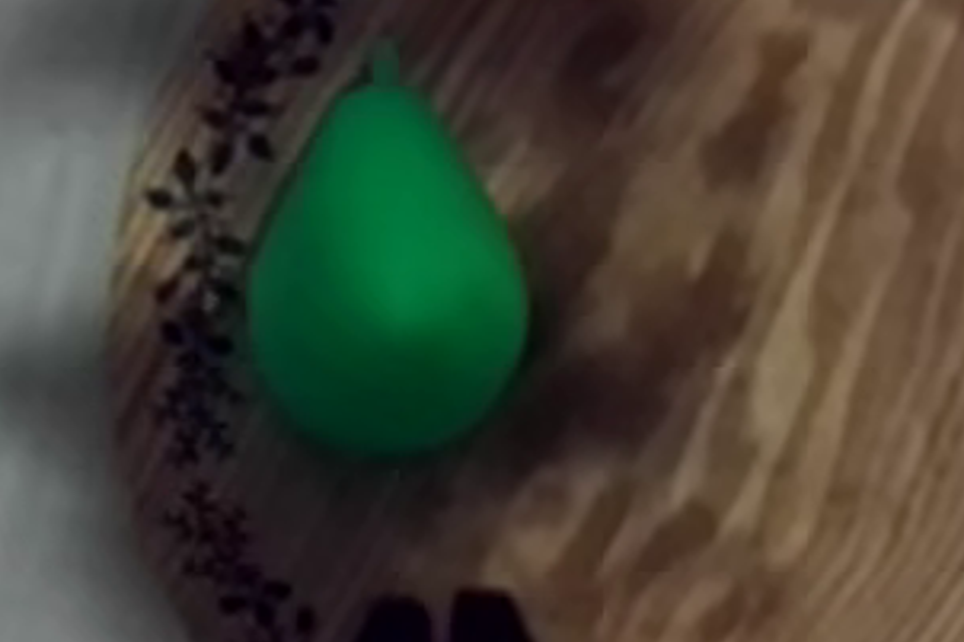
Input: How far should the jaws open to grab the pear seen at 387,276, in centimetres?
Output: 6.1
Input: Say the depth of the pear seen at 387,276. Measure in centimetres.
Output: 25.4
